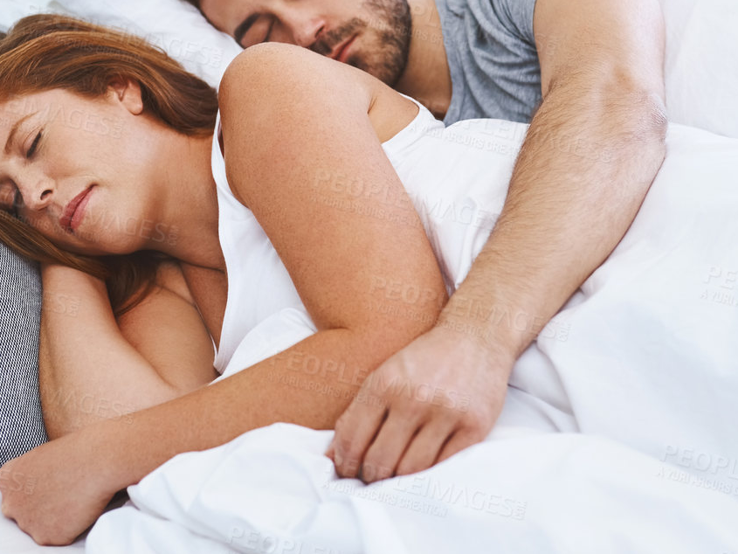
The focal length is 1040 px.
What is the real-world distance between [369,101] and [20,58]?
1.37 ft

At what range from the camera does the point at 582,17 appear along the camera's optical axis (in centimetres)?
124

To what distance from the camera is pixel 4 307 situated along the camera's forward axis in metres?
1.18

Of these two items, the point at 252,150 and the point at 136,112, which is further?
the point at 136,112

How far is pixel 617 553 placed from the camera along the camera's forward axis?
27.4 inches

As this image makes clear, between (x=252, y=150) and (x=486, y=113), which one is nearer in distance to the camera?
(x=252, y=150)

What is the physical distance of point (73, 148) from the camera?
1198 mm

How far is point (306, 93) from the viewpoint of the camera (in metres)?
1.04

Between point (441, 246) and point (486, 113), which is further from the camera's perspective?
point (486, 113)

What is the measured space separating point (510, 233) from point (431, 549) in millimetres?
341

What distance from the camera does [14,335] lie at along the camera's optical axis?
1.17 m

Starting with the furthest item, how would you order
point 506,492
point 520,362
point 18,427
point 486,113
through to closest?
point 486,113 > point 18,427 > point 520,362 > point 506,492

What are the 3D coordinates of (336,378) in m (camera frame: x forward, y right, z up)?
(0.93, -0.03, -0.09)

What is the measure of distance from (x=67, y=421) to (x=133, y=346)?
17 cm

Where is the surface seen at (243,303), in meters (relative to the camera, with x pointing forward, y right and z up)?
(1.14, -0.14, -0.03)

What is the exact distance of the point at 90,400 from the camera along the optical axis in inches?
43.8

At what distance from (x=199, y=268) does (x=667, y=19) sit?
0.69 meters

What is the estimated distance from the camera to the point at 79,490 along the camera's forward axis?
0.95 meters

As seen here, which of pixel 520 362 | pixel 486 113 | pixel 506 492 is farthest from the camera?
pixel 486 113

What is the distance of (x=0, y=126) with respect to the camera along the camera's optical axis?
3.97 feet

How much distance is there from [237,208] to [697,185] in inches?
18.8

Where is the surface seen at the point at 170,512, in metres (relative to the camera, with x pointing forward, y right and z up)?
(0.84, -0.16, -0.18)

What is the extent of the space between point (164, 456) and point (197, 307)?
16.6 inches
